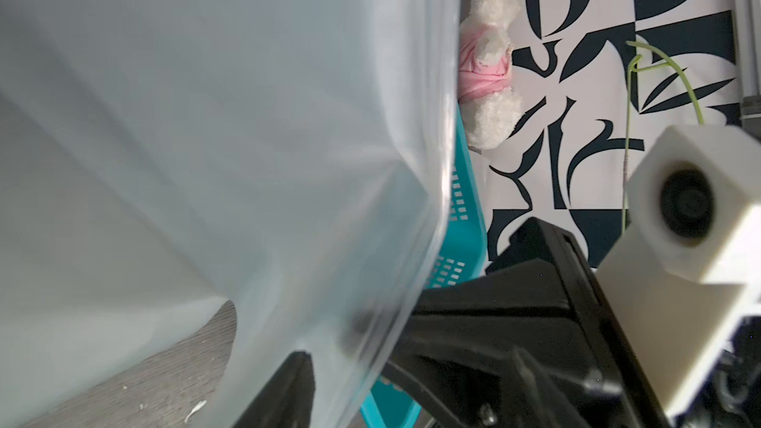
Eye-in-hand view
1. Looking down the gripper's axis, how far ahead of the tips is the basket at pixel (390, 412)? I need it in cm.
11.0 cm.
